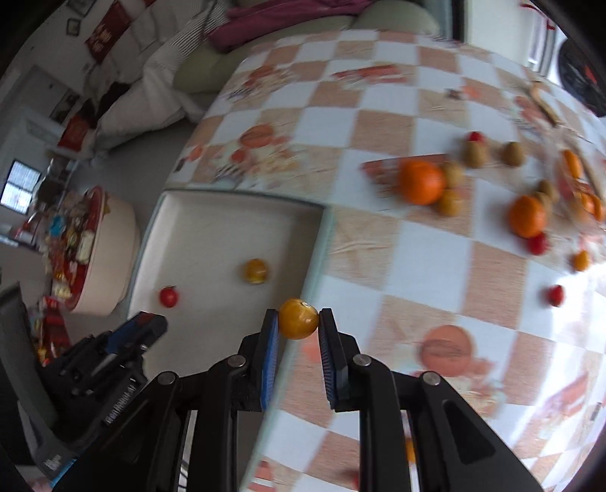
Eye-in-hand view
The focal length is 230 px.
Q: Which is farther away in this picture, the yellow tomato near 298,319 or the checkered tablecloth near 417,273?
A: the checkered tablecloth
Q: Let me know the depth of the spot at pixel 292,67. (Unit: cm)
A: about 27.9 cm
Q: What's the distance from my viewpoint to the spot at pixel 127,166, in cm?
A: about 151.2 cm
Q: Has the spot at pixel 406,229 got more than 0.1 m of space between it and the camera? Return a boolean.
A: true
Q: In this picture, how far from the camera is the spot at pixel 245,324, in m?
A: about 0.199 m
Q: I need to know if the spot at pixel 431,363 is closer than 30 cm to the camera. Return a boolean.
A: true
